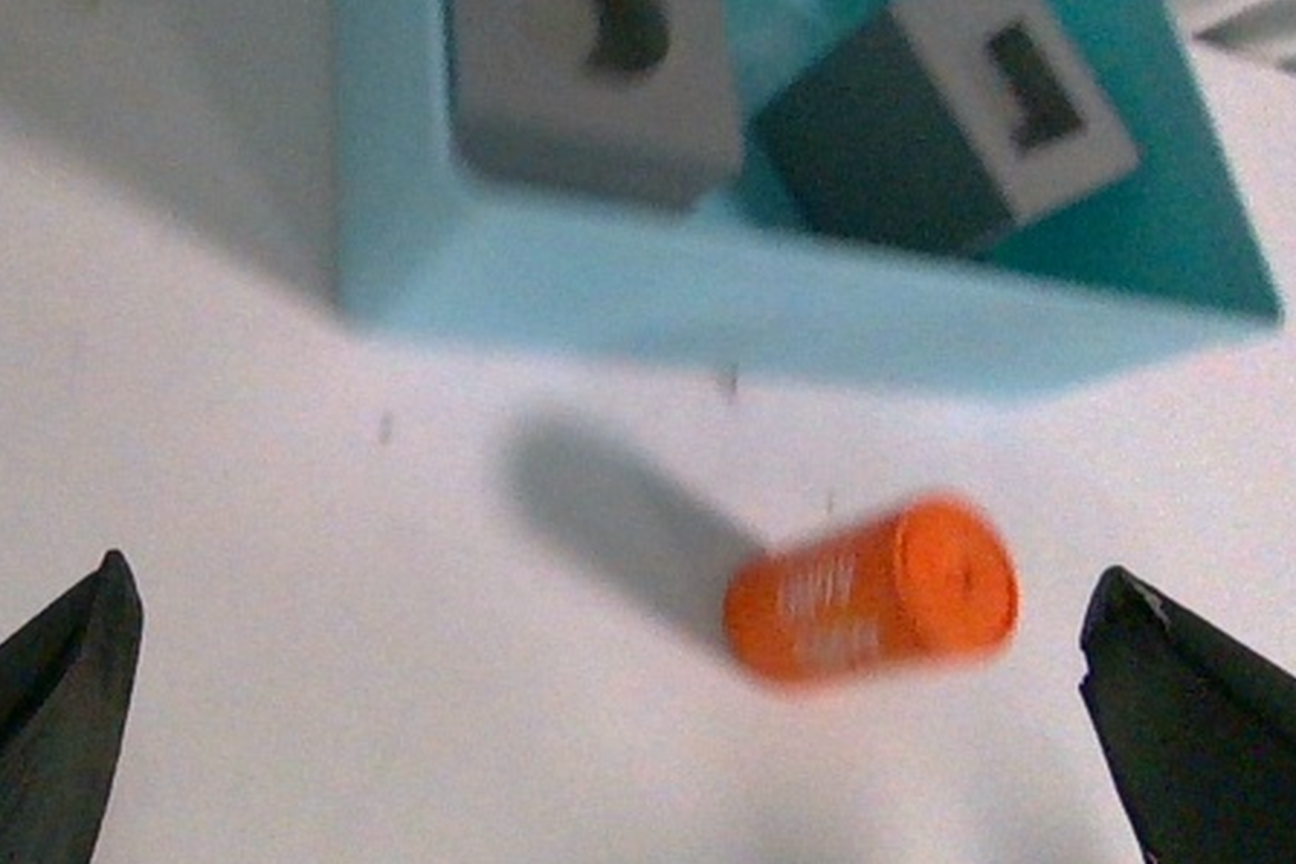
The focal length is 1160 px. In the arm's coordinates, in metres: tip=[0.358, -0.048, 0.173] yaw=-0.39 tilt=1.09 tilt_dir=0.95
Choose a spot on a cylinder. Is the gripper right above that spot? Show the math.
Cylinder: pixel (862, 595)
Going straight down, the gripper lands at: (119, 836)
Error right in the picture: about 0.178 m
Error up in the picture: about 0.066 m
Picture right, in the arm's axes = (cos(yaw), sin(yaw)) = (cos(-0.39), sin(-0.39)) = (0.925, -0.380)
Picture up, in the arm's axes = (-sin(yaw), cos(yaw)) = (0.380, 0.925)
Move = error right * picture right + error up * picture up = 0.178 * (0.925, -0.380) + 0.066 * (0.380, 0.925) = (0.190, -0.007) m
Target = tip + move = (0.358, -0.048) + (0.190, -0.007) = (0.548, -0.055) m
Length of the move = sqrt(0.190^2 + (-0.007)^2) = 0.190 m
Lined up (within 0.02 m)? 0.190 >= 0.02, so no
